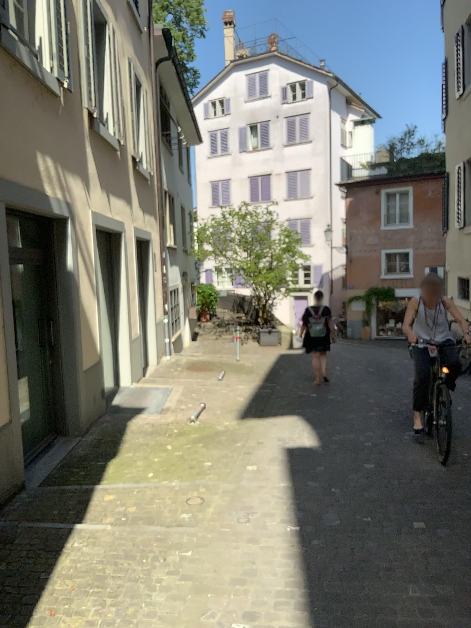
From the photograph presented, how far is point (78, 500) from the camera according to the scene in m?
3.99

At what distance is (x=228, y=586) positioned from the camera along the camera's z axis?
2.70 metres

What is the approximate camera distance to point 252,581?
108 inches

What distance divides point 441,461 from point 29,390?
147 inches

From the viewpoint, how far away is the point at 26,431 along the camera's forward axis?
475 cm

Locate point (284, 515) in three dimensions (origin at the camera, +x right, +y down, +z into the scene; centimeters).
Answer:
(33, 138, 358)

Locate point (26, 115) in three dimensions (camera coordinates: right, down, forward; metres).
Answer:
(-1.87, -1.75, 4.72)

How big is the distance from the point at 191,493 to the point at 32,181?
10.0 ft

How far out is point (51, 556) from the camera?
2.99m

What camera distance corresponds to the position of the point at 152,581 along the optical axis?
2.76 meters

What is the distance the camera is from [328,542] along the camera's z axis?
314 centimetres

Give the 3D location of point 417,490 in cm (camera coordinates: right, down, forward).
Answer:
(136, 134, 397)

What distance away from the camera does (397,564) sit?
287cm

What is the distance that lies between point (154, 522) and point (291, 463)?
1.58 m

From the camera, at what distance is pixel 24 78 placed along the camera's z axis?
4.71 m
